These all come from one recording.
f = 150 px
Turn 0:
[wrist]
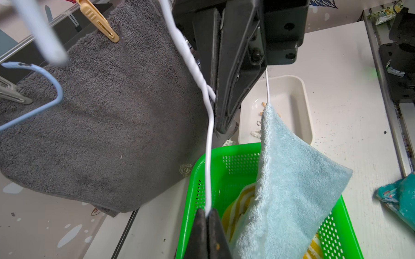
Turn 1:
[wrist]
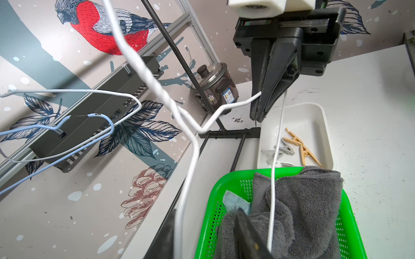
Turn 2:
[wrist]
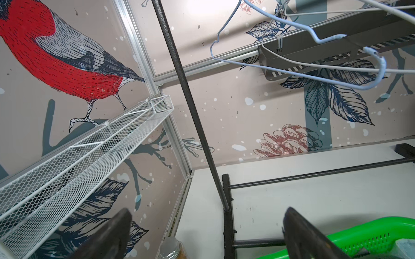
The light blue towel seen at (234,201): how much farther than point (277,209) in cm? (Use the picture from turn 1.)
About 10.2 cm.
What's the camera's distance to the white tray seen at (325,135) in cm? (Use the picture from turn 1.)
About 38.0 cm.
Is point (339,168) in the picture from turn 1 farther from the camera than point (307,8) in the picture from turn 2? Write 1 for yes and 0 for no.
0
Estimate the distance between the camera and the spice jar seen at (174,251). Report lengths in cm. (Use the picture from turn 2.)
About 33.3 cm.
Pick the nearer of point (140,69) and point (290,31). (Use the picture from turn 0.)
Point (290,31).
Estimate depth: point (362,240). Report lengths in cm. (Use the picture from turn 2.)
About 28.4 cm.
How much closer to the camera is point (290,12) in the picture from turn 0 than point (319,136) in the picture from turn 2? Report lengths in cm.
53.1 cm.
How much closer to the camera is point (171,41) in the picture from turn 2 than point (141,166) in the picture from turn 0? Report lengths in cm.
9.2 cm.
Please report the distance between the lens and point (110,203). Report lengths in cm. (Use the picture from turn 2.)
About 38.4 cm.
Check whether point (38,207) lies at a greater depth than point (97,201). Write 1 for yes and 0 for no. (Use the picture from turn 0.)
1
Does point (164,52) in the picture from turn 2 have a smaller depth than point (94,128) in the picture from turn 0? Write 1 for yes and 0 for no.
0
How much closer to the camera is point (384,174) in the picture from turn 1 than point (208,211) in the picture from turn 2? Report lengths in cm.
20.7 cm.
